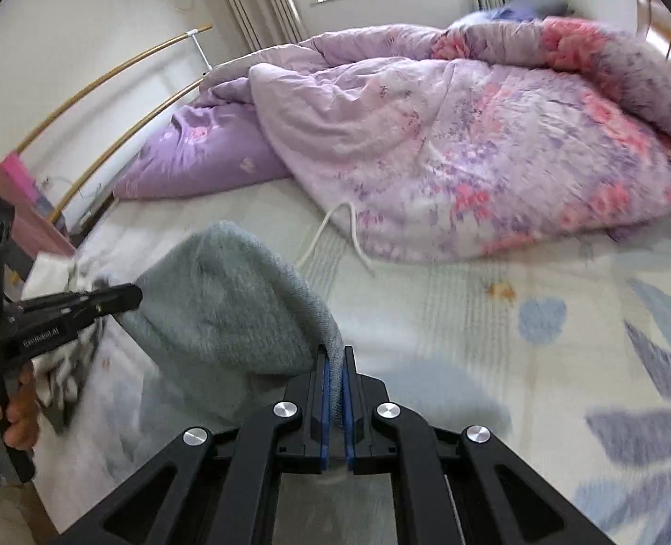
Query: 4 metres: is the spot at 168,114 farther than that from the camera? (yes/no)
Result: No.
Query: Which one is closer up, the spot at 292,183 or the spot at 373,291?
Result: spot at 373,291
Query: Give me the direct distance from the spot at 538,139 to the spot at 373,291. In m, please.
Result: 0.329
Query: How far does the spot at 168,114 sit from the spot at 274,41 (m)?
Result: 1.317
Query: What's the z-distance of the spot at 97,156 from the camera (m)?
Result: 1.344
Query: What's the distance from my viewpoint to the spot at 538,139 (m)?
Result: 0.303
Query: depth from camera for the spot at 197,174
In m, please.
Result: 0.628
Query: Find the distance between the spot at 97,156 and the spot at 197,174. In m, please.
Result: 1.568
